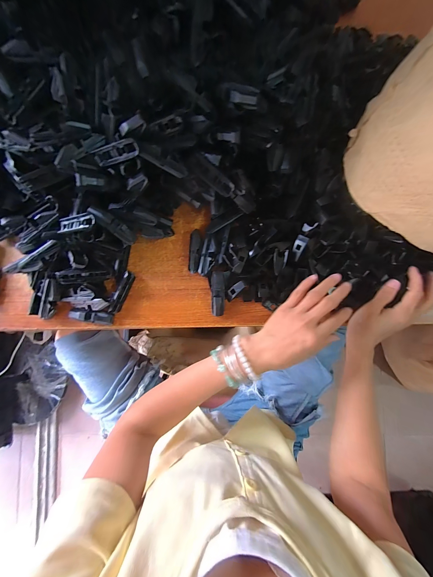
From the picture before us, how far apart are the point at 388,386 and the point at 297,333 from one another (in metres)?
1.09

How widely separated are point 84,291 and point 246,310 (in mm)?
264

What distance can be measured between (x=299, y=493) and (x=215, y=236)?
0.34m

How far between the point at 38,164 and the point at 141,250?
18.0 centimetres

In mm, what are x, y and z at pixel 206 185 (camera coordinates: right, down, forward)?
(-14, -146, 325)

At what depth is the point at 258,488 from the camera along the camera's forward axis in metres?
0.22

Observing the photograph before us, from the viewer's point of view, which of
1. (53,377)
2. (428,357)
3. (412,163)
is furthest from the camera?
(53,377)

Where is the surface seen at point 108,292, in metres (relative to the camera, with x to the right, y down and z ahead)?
(-0.187, 0.007, 0.397)

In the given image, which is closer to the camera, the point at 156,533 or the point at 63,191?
the point at 156,533

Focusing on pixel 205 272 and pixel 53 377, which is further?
pixel 53 377

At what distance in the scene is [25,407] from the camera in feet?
2.99

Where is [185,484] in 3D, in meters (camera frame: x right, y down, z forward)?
(-0.029, 0.182, 0.212)

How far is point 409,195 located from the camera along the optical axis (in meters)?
0.27

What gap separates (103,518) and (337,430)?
0.33m

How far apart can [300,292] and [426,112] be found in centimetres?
22.0

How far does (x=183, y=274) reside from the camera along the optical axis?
1.301ft

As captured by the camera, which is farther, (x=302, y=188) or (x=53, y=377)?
(x=53, y=377)

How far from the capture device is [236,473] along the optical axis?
22.9 cm

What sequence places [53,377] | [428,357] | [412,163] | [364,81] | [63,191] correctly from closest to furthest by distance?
[412,163] < [63,191] < [364,81] < [428,357] < [53,377]

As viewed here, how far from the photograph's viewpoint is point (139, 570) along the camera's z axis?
0.16 m

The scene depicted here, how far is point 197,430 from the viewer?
377 mm

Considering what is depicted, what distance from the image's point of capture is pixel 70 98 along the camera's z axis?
0.947ft

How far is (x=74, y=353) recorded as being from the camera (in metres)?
0.45
